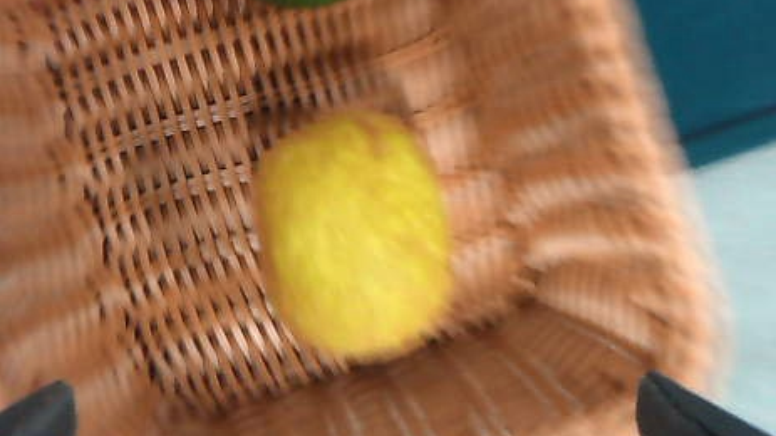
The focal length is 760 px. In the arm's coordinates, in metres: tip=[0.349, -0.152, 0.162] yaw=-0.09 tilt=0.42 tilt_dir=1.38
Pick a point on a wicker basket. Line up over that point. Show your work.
Wicker basket: at (76, 101)
Going straight down, the gripper lands at: (349, 343)
Error right in the image ≈ -0.087 m
Error up in the image ≈ 0.074 m
Image right, in the arm's axes = (cos(yaw), sin(yaw)) = (cos(-0.09), sin(-0.09)) = (0.996, -0.090)
Image up, in the arm's axes = (-sin(yaw), cos(yaw)) = (0.090, 0.996)
Move = error right · image right + error up · image up = -0.087 · (0.996, -0.090) + 0.074 · (0.090, 0.996) = (-0.080, 0.082) m
Goal = tip + move = (0.349, -0.152) + (-0.080, 0.082) = (0.269, -0.070) m
Distance to move = √((-0.080)² + 0.082²) = 0.115 m
Lined up before moving (within 0.02 m)? 0.115 ≥ 0.02, so no
